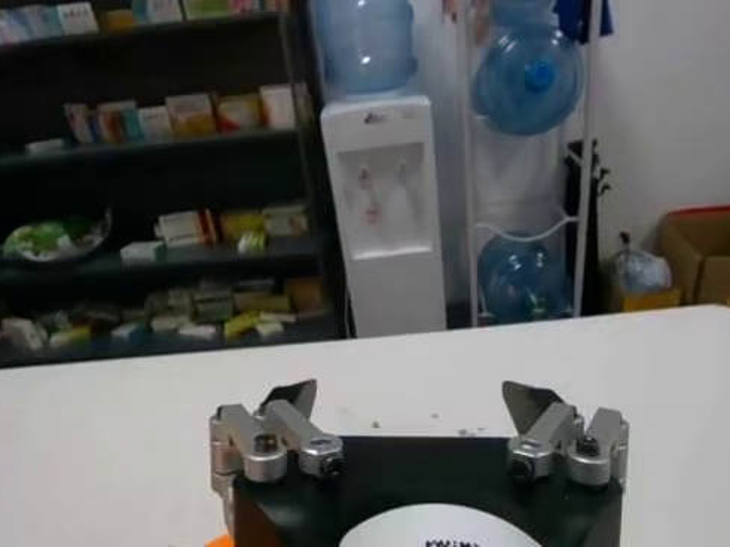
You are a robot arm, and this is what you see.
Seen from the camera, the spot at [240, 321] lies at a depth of 182.2 centimeters.
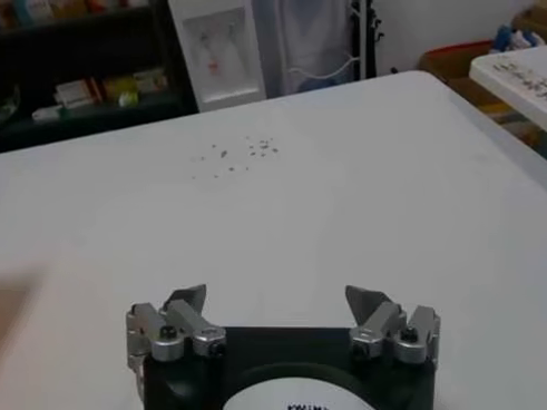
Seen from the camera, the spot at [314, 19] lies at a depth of 175.2 centimeters.
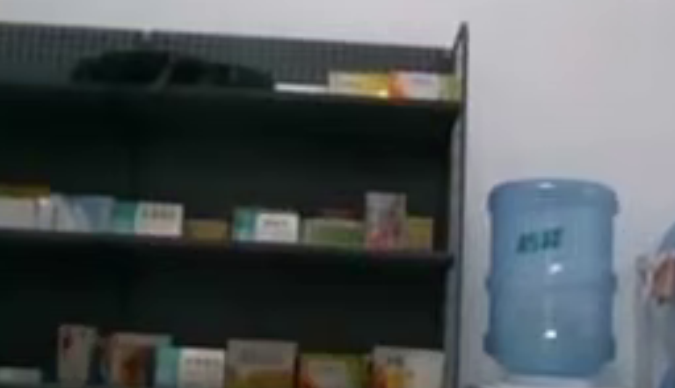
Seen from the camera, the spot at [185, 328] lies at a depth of 200.6 centimeters.
